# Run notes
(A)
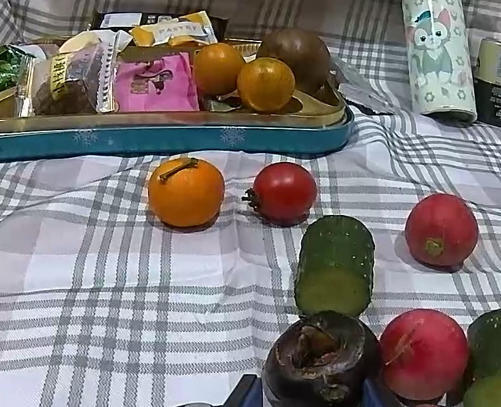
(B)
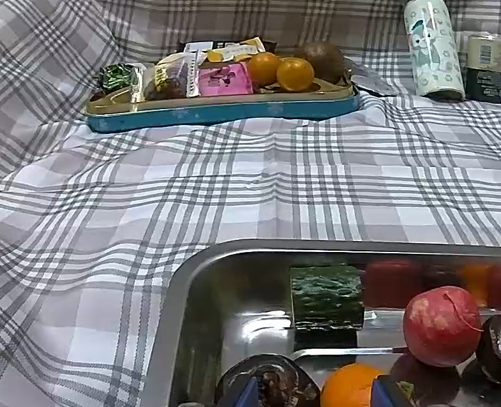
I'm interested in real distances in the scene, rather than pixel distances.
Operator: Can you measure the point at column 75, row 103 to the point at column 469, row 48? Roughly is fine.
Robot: roughly 51 cm
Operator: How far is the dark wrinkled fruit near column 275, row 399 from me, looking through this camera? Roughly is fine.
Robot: Its depth is about 18 cm.
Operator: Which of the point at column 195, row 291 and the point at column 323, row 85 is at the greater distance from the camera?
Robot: It's the point at column 323, row 85.
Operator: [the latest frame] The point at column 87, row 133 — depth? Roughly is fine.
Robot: Approximately 51 cm.
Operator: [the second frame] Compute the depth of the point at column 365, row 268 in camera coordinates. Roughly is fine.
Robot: The point at column 365, row 268 sits about 27 cm away.
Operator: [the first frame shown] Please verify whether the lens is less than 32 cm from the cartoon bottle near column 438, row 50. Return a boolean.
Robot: False
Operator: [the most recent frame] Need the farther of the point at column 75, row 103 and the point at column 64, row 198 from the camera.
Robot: That's the point at column 75, row 103.
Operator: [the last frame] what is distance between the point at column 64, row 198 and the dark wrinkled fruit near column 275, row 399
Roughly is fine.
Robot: It's about 26 cm.
